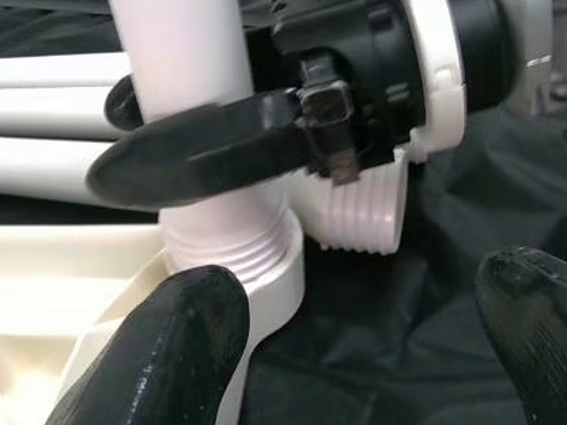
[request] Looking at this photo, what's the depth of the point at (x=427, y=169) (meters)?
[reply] It's 0.291 m away.
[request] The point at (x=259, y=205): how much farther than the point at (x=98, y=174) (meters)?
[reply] 0.032 m farther.
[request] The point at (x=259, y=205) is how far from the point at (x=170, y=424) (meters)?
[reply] Roughly 0.149 m.
